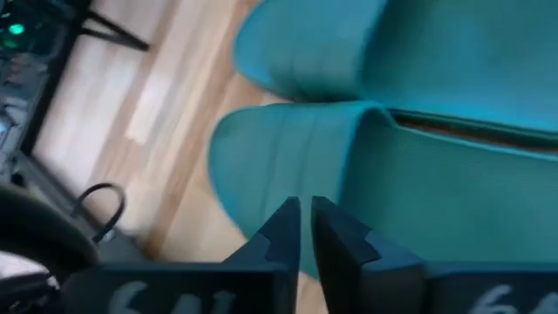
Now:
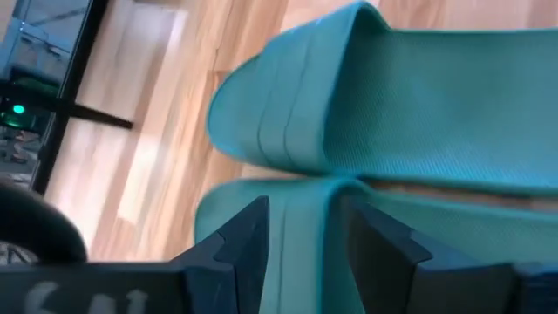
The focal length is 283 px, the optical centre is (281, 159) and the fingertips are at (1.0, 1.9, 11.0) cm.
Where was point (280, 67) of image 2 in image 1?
out of view
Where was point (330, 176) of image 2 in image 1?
[360, 100]
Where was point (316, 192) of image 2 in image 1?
[346, 113]
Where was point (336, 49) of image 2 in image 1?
out of view
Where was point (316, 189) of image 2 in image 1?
[345, 111]
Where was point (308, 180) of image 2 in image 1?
[337, 103]
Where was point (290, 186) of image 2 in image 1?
[318, 108]
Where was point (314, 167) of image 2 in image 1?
[346, 90]
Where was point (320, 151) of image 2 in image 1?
[355, 76]
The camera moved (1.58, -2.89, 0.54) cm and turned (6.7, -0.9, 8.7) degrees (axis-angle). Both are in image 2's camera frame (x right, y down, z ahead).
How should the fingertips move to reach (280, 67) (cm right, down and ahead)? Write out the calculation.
Same point in image 1: out of view, so can't triangulate
Estimated depth ≈ 18.0 cm
Right of the camera = (x − centre x) × depth / focal length = (280 − 281) × 18.0 / 283 = -0.1 cm
Down from the camera = (y − centre y) × depth / focal length = (67 − 159) × 18.0 / 283 = -5.9 cm
From the fingertips = (right, down, depth) − fingertips = (-0.1, -5.9, 18.0) − (1.0, 1.9, 11.0) = (-1.1, -7.8, 7.0) cm
Between the fingers? no
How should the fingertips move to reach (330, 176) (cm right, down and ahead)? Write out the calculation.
Same point in image 1: (360, 100)
Lens distortion: small
Corrected for the turn = (360, 100) rotated by (-6.7, 0.9, -8.7) degrees = (356, 122)
Disparity in y = 122 − 176 = -54 px
Pixels from centre = 122 − 159 = -37 px
Depth = (focal length × move down − pixels from centre × move ahead) / disparity = (283 × (-2.89) − (-37) × 0.54) / (-54) = (-817.87 − (-19.98)) / (-54) = -797.89 / (-54) = 14.8 cm
Right of the camera = (x − centre x) × depth / focal length = (330 − 281) × 14.8 / 283 = 2.6 cm
Down from the camera = (y − centre y) × depth / focal length = (176 − 159) × 14.8 / 283 = 0.9 cm
From the fingertips = (right, down, depth) − fingertips = (2.6, 0.9, 14.8) − (1.0, 1.9, 11.0) = (1.6, -1.0, 3.8) cm
Between the fingers? no
